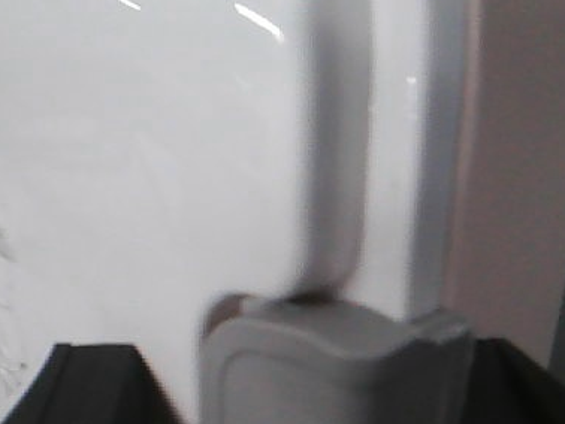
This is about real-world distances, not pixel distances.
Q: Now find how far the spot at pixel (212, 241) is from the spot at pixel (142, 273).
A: approx. 1.7 cm
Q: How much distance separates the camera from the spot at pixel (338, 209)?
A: approx. 8.0 cm
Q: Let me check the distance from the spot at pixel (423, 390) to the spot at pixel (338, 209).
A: approx. 2.3 cm
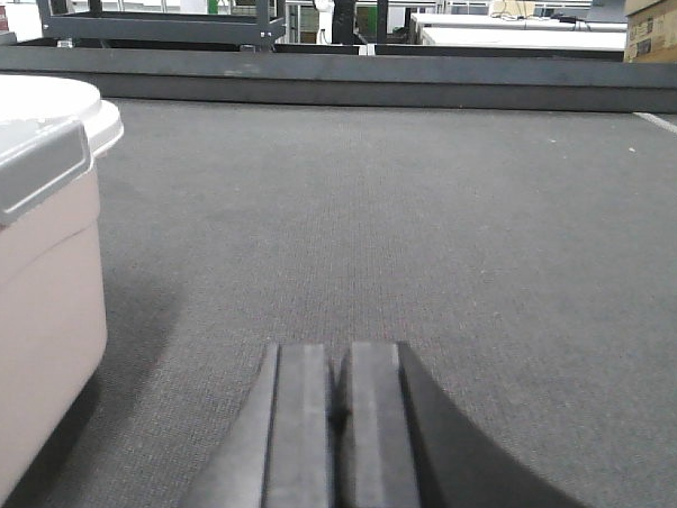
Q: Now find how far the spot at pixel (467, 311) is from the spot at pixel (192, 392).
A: approx. 19.4 cm
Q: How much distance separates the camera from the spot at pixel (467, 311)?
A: approx. 39.3 cm
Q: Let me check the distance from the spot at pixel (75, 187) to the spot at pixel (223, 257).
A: approx. 20.4 cm
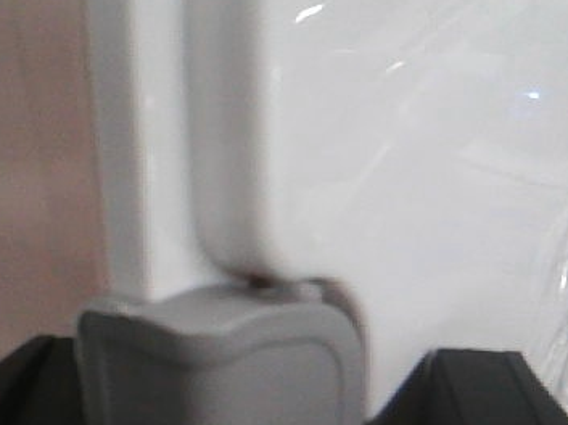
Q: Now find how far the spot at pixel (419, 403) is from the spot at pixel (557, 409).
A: approx. 2.3 cm
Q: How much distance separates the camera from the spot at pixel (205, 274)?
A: approx. 9.2 cm
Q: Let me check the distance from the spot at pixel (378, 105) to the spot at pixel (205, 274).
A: approx. 3.0 cm
